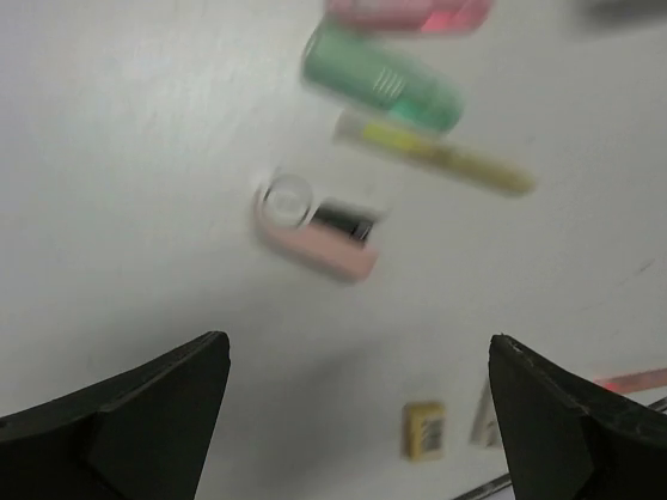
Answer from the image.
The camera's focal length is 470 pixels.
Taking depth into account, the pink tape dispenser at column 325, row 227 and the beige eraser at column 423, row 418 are 4.9 inches apart.
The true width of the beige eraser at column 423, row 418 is 0.9 inches.
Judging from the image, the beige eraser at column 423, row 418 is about 1.4 inches long.
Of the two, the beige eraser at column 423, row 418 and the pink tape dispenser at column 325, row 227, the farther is the beige eraser.
